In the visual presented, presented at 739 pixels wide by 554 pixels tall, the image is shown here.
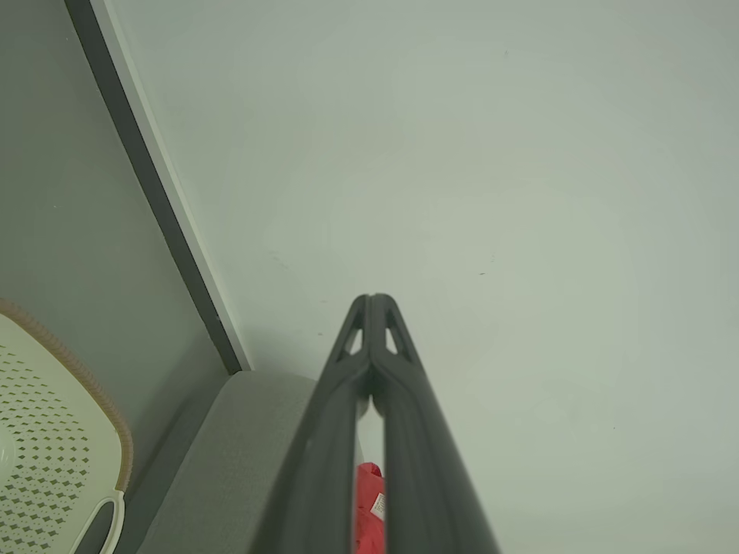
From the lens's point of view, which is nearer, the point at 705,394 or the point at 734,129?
the point at 734,129

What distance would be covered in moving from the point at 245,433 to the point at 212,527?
158 mm

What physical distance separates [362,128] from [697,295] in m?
0.696

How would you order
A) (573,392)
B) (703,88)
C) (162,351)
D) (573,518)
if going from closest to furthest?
(703,88) < (162,351) < (573,392) < (573,518)

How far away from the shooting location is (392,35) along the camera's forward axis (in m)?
0.513

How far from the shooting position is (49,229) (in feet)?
1.618

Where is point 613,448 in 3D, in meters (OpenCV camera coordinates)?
(0.613, 0.432, 0.896)

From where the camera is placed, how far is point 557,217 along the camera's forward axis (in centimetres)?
63.7

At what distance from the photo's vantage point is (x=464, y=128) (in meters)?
0.570

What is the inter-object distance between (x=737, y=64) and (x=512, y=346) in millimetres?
573

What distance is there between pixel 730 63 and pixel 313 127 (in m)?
0.599

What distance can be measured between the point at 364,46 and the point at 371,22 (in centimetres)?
2.9

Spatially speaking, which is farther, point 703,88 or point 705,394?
point 705,394

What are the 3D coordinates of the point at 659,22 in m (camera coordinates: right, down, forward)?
(0.385, -0.339, 0.486)

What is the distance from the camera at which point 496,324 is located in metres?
0.762

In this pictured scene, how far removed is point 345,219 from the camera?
26.03 inches

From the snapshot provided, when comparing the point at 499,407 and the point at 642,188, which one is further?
the point at 499,407

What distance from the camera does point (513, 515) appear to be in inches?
43.51

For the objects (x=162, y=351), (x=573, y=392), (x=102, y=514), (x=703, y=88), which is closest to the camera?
(x=102, y=514)

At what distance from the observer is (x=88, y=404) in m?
0.413

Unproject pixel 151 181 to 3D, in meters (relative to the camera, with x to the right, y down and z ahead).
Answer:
(-0.374, -0.165, 0.643)

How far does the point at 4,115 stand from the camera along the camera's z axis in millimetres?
438

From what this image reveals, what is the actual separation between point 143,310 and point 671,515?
140.7 cm
